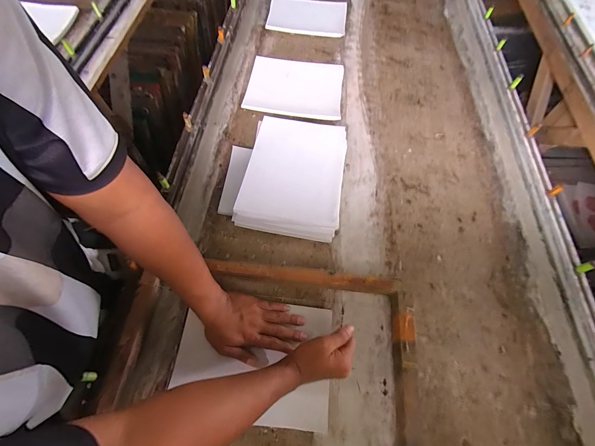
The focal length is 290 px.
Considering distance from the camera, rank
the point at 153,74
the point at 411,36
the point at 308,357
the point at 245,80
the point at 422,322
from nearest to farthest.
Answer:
1. the point at 308,357
2. the point at 422,322
3. the point at 245,80
4. the point at 411,36
5. the point at 153,74

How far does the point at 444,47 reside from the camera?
97.6 cm

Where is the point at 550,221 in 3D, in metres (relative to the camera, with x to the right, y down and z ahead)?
(0.578, -0.004, 0.674)

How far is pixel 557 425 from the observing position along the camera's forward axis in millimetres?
500

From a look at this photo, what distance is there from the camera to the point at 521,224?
0.682 m

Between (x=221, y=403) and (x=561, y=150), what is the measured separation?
62.50 inches

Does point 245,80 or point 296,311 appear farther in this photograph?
point 245,80

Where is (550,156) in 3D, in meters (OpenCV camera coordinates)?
(1.094, -0.288, 1.276)

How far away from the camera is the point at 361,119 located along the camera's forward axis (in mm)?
853

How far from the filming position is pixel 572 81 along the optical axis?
1.028m

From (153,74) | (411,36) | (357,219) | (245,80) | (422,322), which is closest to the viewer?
(422,322)

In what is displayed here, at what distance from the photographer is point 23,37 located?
0.222m

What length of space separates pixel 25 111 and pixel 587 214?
1627 mm

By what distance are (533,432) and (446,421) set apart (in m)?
0.145

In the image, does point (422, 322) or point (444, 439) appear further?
point (422, 322)

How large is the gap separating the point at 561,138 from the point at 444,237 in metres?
0.786

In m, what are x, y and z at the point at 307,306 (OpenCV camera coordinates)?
(0.020, 0.164, 0.579)

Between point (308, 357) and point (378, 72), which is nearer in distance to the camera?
point (308, 357)

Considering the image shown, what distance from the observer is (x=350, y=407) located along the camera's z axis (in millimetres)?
509

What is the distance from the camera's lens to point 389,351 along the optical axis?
0.555 metres

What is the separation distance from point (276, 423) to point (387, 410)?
0.193 meters

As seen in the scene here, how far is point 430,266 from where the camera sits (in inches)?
24.93

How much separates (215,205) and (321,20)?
2.466 ft
